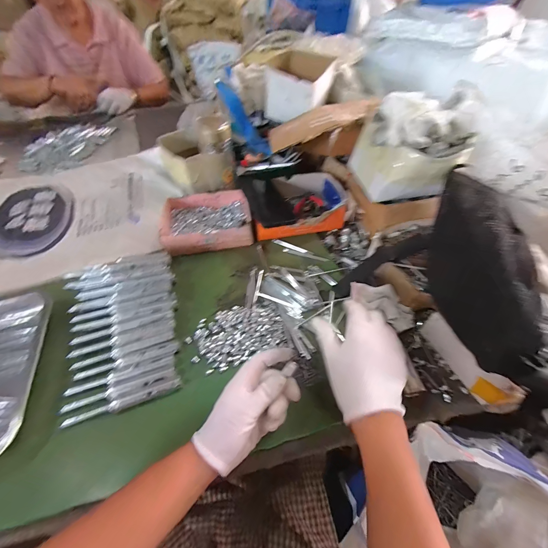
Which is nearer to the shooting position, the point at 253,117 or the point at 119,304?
the point at 119,304

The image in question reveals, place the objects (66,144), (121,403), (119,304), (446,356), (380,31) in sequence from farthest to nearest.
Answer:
(380,31) > (66,144) > (119,304) > (446,356) > (121,403)

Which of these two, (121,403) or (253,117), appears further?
(253,117)

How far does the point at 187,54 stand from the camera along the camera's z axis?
2051 millimetres

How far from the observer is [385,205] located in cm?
43.7

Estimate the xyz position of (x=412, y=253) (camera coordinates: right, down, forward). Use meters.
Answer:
(0.228, -0.034, 0.420)

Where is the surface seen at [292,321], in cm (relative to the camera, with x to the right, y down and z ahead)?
(3.1, 7.8, 41.7)

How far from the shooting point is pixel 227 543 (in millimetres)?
384

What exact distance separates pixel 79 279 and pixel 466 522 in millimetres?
776

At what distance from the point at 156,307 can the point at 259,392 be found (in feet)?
0.739

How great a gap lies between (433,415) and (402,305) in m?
0.157

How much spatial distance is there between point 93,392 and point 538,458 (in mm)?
930

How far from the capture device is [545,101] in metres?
0.972

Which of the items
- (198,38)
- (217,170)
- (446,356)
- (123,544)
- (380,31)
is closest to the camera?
(123,544)

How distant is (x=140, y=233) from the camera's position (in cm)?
58.9

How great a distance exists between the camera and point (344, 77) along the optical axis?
651 millimetres

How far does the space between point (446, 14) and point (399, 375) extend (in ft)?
4.495

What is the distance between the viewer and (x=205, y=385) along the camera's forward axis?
14.34 inches

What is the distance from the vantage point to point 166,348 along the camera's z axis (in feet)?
1.273

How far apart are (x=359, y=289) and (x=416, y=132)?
23.5 centimetres

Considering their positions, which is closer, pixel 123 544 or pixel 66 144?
pixel 123 544

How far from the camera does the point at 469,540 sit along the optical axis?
0.424 meters

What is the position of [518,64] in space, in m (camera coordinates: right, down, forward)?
(0.855, -0.734, 0.893)
